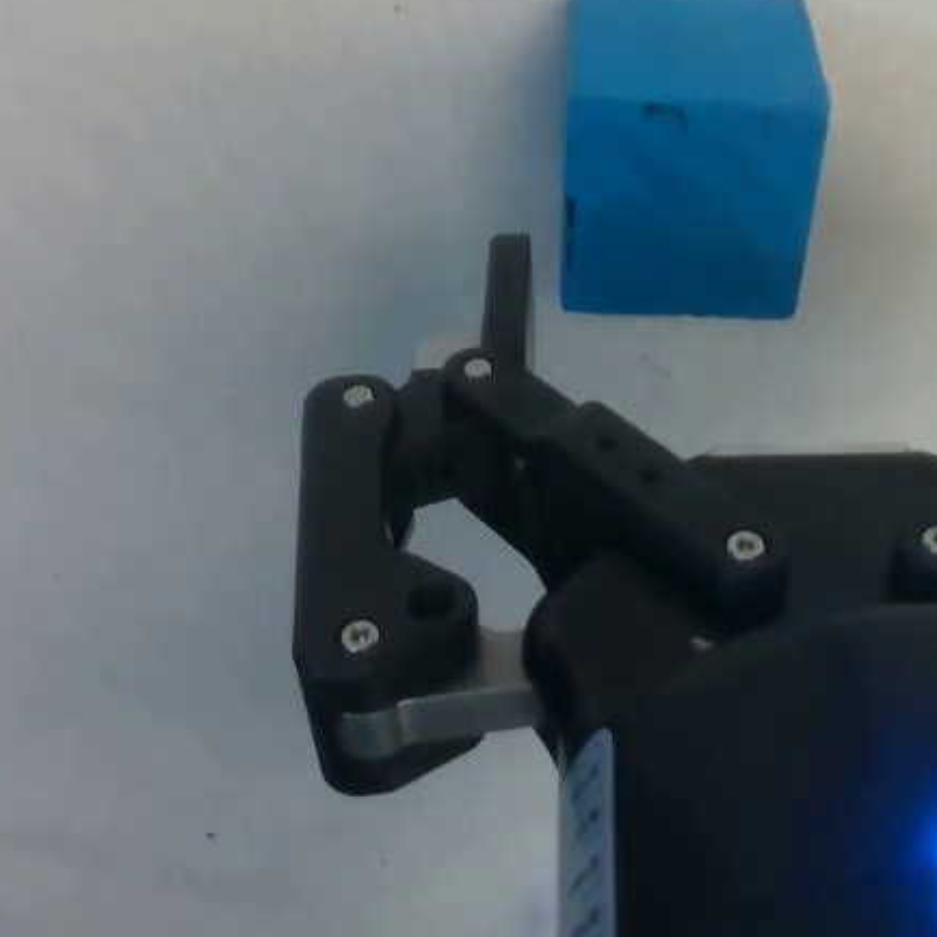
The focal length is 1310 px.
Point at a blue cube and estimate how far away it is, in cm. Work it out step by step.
Position in the image: (687, 148)
Edges: (565, 146), (823, 156)
Apparent size = sqrt((823 - 565)^2 + (156 - 146)^2) = 258 px
Actual size ≈ 4.8 cm
Depth = focal length * actual size / apparent size = 1310 * 4.8 / 258 = 24.4 cm
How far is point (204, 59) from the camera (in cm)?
29.2
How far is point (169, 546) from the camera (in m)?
0.40
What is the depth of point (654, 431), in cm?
36.3
